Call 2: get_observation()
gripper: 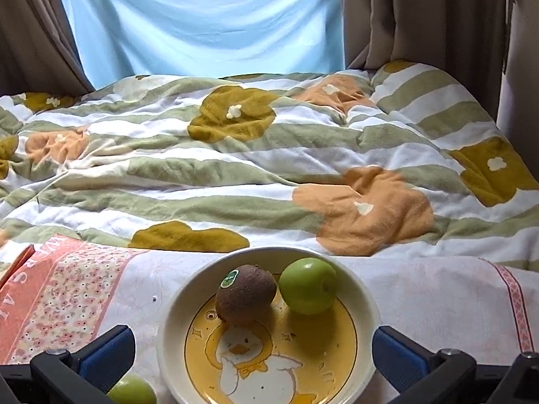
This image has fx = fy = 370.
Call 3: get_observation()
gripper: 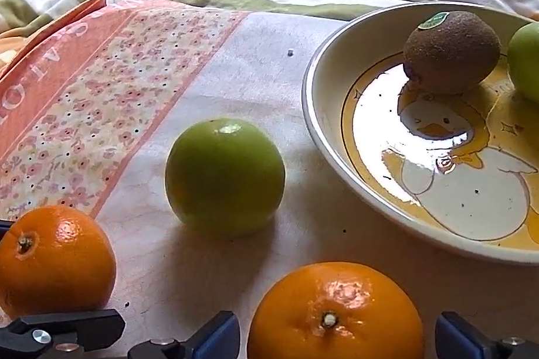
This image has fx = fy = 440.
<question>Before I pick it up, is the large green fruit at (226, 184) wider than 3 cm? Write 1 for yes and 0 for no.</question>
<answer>1</answer>
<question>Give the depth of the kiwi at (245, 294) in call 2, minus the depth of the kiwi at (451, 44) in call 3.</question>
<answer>11.3 cm</answer>
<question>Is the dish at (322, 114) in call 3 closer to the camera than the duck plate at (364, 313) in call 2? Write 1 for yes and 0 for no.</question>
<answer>1</answer>
